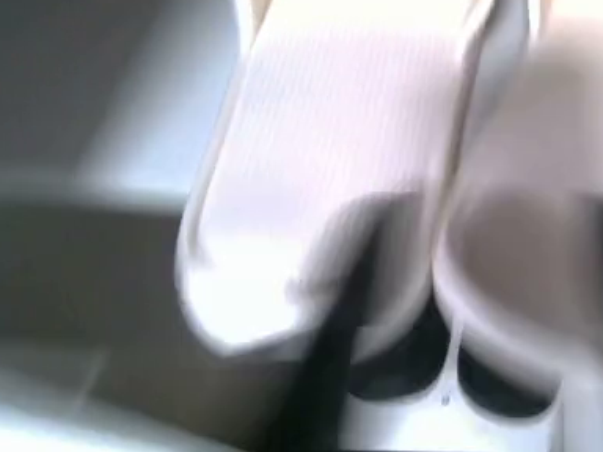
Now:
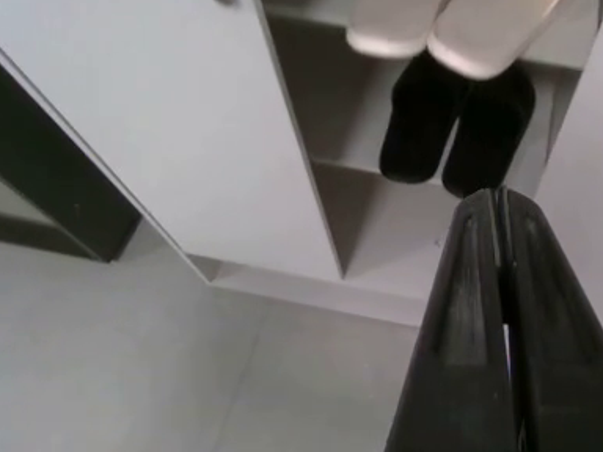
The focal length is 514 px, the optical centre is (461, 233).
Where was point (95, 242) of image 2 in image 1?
out of view
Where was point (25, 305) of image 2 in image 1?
out of view
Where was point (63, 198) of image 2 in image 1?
out of view
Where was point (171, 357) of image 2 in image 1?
out of view
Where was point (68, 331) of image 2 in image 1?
out of view
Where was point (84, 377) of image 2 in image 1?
out of view
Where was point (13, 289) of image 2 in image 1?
out of view
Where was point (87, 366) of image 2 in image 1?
out of view
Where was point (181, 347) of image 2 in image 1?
out of view
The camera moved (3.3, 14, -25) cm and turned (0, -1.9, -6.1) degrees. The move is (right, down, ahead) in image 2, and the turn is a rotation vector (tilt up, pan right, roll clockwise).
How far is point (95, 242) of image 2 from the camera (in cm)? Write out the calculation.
Match in image 1: out of view, so can't triangulate
Depth by eye ≈ 88.8 cm
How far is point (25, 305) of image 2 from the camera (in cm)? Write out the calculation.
Match in image 1: out of view, so can't triangulate
Depth by eye ≈ 87.9 cm
